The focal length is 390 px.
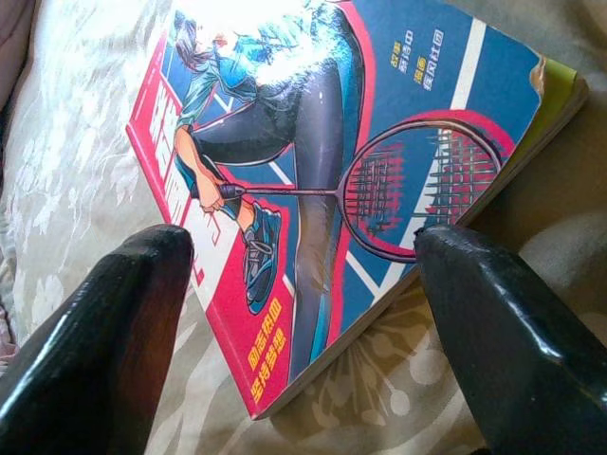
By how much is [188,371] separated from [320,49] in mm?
146

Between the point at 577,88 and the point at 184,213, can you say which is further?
the point at 184,213

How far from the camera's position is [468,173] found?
0.09 m

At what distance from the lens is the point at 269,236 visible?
0.467 ft

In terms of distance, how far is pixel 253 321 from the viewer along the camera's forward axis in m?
0.14

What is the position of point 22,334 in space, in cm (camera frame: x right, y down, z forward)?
(-25.5, 9.8, 34.3)

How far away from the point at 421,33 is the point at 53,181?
364 millimetres

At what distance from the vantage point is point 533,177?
0.10 meters

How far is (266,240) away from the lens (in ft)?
0.47

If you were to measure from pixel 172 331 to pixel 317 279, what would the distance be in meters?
0.05

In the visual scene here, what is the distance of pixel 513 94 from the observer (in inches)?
3.44

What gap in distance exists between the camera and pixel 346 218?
0.12m

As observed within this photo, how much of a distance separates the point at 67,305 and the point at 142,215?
16.7 cm

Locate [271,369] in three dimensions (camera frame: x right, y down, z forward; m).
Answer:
(-0.011, 0.052, 0.136)

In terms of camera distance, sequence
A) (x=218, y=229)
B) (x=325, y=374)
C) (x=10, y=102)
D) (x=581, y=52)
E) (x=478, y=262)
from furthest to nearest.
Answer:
(x=10, y=102) → (x=218, y=229) → (x=325, y=374) → (x=581, y=52) → (x=478, y=262)

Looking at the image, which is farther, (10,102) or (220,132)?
(10,102)

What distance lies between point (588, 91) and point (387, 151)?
0.160 feet

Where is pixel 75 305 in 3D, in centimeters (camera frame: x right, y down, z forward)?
(-3.6, 1.3, 6.0)

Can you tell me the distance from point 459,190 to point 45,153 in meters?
0.43

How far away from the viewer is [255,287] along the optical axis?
146mm

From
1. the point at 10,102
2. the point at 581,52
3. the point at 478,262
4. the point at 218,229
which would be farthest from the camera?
the point at 10,102

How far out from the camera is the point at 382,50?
0.11m
